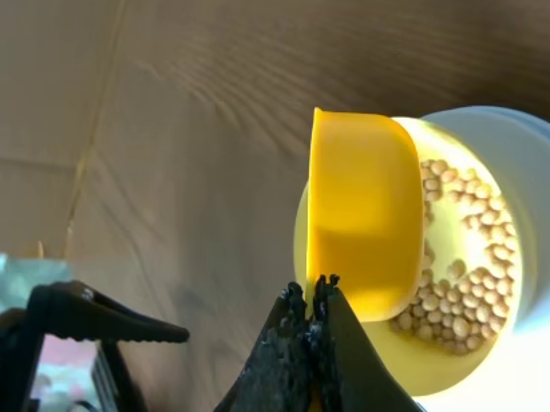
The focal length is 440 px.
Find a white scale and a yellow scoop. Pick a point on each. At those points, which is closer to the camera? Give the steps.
White scale: pixel (539, 373), depth ~ 18.2 cm
Yellow scoop: pixel (364, 210), depth ~ 11.2 cm
Compare the depths: 11.2 < 18.2
Answer: yellow scoop
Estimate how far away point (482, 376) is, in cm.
15.4
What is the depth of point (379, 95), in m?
0.314
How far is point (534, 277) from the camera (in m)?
0.174
